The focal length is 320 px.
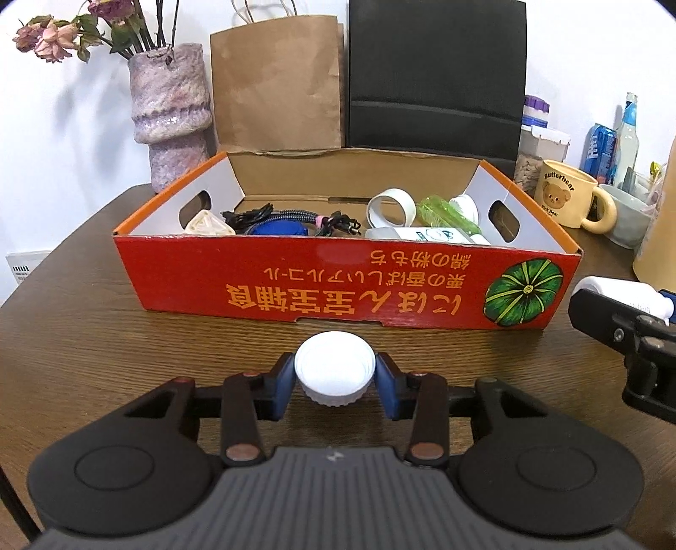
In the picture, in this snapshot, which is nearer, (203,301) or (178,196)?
(203,301)

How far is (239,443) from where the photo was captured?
0.205ft

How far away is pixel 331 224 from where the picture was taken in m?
0.29

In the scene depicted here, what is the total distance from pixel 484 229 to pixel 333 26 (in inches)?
14.16

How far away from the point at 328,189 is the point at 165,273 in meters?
0.25

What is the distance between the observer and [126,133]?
0.48m

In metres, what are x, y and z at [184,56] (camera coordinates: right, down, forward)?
(-0.221, -0.328, 0.330)

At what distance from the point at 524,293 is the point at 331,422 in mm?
148

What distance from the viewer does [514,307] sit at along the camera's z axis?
0.19 meters

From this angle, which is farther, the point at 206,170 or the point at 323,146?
the point at 323,146

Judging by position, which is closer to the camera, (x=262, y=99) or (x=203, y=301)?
(x=203, y=301)

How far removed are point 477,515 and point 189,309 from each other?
0.23 meters

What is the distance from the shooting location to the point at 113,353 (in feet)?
0.62

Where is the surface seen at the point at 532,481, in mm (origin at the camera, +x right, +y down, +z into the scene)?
(37, 38, 43)

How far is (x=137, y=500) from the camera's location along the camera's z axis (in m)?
0.04

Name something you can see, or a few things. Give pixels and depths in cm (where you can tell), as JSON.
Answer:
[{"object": "black bag", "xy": [435, 76], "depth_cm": 34.2}, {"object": "white round cap", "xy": [334, 372], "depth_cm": 13.3}, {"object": "brown paper bag", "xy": [279, 85], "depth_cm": 39.2}, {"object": "white ring", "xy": [391, 207]}, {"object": "red cardboard box", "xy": [338, 288], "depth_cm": 19.3}, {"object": "green bottle", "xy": [444, 212], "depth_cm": 30.7}]

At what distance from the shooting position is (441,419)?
7.3 centimetres

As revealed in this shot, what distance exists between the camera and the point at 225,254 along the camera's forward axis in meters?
0.18
